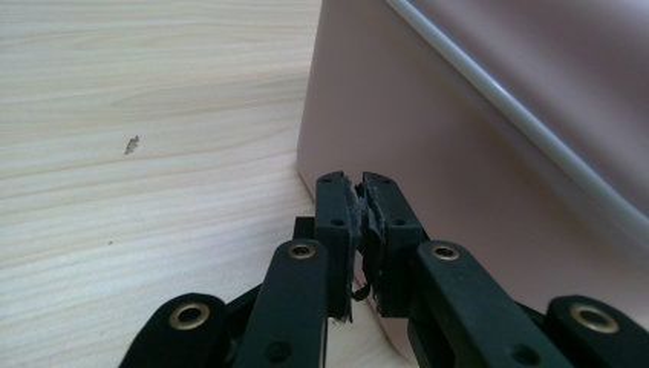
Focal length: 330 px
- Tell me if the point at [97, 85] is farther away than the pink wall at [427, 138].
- Yes
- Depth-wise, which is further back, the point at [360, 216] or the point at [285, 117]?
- The point at [285, 117]
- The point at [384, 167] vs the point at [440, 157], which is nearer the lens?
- The point at [440, 157]
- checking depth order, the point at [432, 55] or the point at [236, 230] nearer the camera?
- The point at [432, 55]
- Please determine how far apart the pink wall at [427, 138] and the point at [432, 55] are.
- 2.1 centimeters
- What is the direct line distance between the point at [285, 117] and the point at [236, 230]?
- 9.8 centimeters
